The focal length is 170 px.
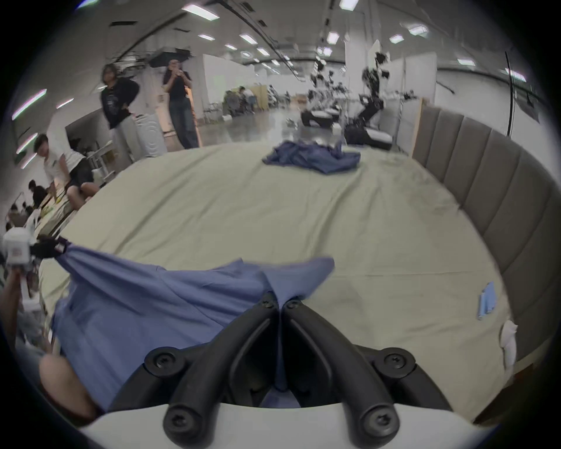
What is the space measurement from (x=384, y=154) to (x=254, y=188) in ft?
2.373

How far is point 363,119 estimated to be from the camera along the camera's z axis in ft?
6.094

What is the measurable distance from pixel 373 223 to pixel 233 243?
31.4 cm

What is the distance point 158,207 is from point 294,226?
0.423m

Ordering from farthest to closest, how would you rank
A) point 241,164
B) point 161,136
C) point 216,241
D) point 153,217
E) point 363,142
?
point 161,136 > point 363,142 > point 241,164 > point 153,217 > point 216,241

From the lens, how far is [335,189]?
1.495 feet

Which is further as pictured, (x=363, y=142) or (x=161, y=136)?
(x=161, y=136)

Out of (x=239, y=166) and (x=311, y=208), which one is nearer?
(x=311, y=208)

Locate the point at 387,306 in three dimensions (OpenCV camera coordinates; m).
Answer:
(0.172, 0.132, 0.212)

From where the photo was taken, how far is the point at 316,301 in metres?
0.232

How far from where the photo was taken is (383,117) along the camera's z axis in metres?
2.733

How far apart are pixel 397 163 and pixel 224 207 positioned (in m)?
0.786

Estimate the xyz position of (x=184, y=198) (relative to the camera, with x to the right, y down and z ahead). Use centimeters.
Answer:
(-29.2, -8.0, 45.0)

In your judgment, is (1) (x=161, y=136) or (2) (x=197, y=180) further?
(1) (x=161, y=136)

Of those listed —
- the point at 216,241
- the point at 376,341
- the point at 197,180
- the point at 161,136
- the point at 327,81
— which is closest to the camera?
the point at 376,341

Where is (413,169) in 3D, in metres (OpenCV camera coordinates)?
(0.631, -0.264, 0.598)

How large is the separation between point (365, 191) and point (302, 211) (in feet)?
0.715

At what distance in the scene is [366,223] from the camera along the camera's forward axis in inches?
13.81

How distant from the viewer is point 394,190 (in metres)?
0.457

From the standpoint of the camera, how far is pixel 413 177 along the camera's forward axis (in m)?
0.536

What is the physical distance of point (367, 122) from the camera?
6.122ft

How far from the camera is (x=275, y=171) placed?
547mm

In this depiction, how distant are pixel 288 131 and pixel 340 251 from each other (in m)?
3.375
